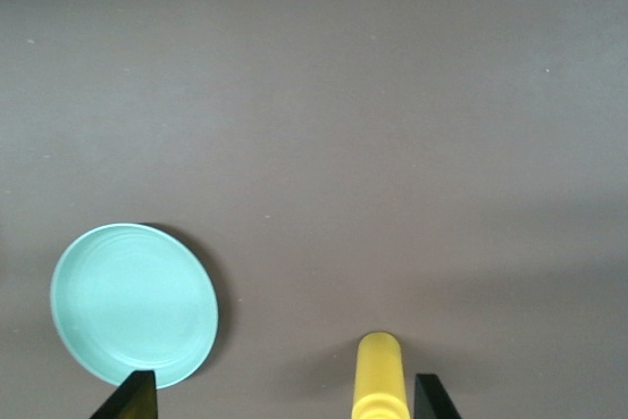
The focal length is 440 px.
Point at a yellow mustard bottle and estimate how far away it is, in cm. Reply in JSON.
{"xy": [381, 395], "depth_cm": 36.0}
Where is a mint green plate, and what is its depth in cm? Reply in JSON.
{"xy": [135, 304], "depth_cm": 51.6}
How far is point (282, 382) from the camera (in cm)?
51.6
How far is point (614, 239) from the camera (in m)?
0.443
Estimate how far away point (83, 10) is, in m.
0.472
